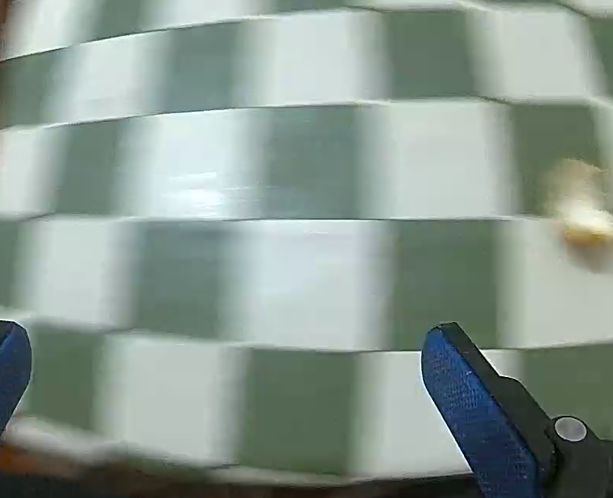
Operator: How much distance lies between the spot at pixel (67,255) and the spot at pixel (538,357), point to point in inches? A rough figure will do. Leave out the unit.
Robot: 12
Operator: How much distance lies between the spot at pixel (397,233) and the spot at pixel (558,403), point to point in inches? A rough figure will do. Leave out the unit.
Robot: 5
Operator: How much distance lies between the spot at pixel (292,434) and the spot at pixel (558,357), point to point in inches? A rough figure will do. Leave out the unit.
Robot: 6
Operator: Between the spot at pixel (67,255) and the spot at pixel (292,434), which is nearer the lens?
Robot: spot at pixel (292,434)
Operator: the depth at the spot at pixel (372,227) in inches? A rough figure will do. Leave out the unit.
Robot: 11
Operator: At what distance from the camera does the spot at pixel (558,357) appear in inches? A rough figure will do. Leave out the unit.
Robot: 10
